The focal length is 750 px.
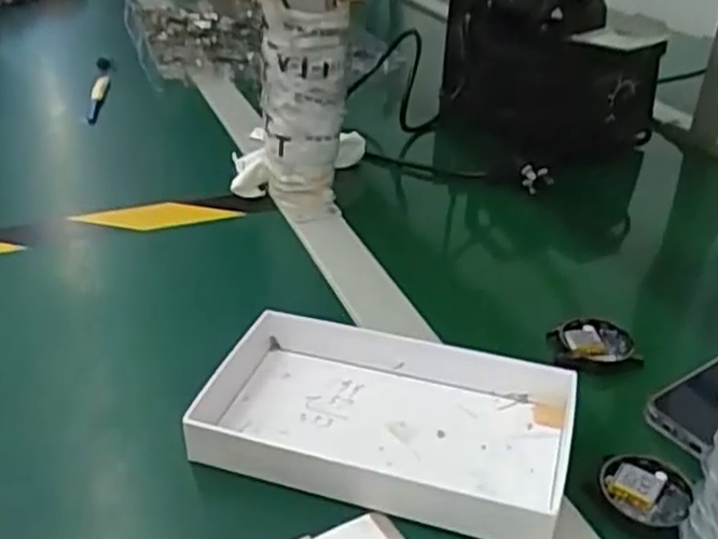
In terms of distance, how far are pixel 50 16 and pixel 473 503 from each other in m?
1.141

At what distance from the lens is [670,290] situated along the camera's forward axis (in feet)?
2.700

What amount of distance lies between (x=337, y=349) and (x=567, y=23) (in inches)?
19.63

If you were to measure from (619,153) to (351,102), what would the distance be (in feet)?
0.965

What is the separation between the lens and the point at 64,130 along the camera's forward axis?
1257mm

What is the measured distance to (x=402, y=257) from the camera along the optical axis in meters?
0.873

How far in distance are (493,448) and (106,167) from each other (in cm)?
100.0

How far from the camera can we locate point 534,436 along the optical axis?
379 millimetres

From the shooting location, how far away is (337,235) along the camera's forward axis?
0.599 meters

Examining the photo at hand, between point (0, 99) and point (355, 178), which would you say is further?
point (0, 99)

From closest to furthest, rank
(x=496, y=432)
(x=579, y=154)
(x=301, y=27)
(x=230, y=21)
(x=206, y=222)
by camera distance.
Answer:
(x=496, y=432), (x=301, y=27), (x=206, y=222), (x=579, y=154), (x=230, y=21)

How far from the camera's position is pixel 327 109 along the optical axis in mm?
554

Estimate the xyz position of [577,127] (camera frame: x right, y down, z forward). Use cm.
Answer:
(20.6, -13.4, 71.0)

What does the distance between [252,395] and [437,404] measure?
0.329ft

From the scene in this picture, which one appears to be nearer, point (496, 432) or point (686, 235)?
point (496, 432)

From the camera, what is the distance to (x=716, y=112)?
73.5 centimetres

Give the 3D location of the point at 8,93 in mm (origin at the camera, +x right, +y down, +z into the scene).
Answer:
(-594, -298, 1273)

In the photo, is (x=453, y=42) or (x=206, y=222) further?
(x=453, y=42)

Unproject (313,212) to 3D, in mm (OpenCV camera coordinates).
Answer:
(-36, -45, 594)

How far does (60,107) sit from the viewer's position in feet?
4.041

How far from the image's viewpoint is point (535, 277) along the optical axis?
0.864m

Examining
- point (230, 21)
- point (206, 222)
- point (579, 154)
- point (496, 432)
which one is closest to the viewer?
point (496, 432)
